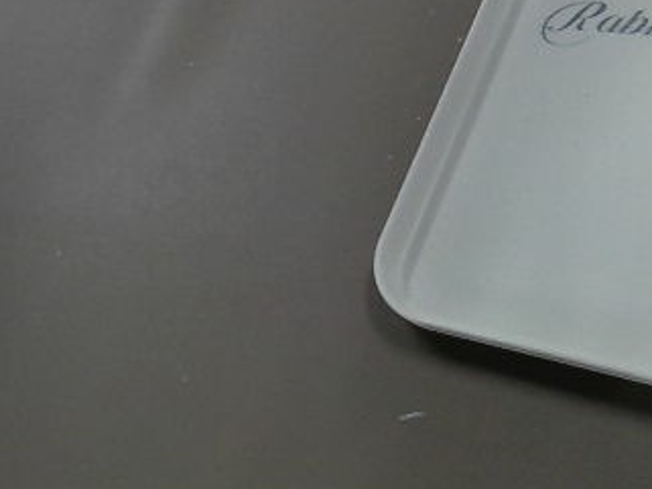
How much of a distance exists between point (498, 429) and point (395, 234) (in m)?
0.100

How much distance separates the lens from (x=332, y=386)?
0.405m

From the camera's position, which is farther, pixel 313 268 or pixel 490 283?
pixel 313 268

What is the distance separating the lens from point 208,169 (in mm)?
496

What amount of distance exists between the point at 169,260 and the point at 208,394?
81mm

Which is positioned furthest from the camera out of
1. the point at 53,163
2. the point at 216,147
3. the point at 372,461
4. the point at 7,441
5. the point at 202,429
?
the point at 53,163

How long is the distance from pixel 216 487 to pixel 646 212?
21.5 centimetres

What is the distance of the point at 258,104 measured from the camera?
0.505 m

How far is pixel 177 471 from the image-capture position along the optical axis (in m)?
0.411

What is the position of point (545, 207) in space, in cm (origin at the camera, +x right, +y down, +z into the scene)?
(9.5, -1.6, 41.1)

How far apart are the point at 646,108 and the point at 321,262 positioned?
15.9 centimetres

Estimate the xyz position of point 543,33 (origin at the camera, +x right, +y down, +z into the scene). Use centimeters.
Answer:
(10.4, -10.1, 45.8)

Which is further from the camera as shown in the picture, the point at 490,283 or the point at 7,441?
the point at 7,441

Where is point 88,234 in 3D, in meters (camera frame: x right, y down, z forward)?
(-0.128, -0.005, 0.503)

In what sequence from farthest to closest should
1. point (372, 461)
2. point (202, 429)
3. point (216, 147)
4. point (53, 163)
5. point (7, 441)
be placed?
point (53, 163)
point (216, 147)
point (7, 441)
point (202, 429)
point (372, 461)

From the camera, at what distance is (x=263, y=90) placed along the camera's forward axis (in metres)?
0.509

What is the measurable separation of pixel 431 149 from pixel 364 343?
98 mm

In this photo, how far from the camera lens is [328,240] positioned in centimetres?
44.5

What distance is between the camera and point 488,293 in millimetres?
400

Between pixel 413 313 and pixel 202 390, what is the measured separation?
10.5cm

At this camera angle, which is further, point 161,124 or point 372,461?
point 161,124

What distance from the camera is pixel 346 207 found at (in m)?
0.451

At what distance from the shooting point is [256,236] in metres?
0.461
